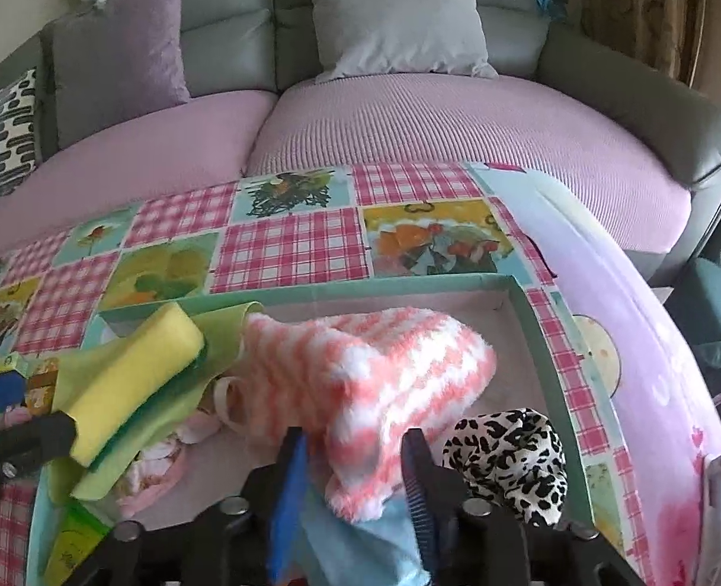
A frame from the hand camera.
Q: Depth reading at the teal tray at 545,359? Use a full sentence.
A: The teal tray at 545,359 has a depth from the camera of 0.172 metres.
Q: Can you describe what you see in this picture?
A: A shallow open box on a table with a patterned cover holds a sponge, several cloths and other soft items, with my gripper in front and a sofa with cushions behind.
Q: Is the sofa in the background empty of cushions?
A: No, there are cushions on it.
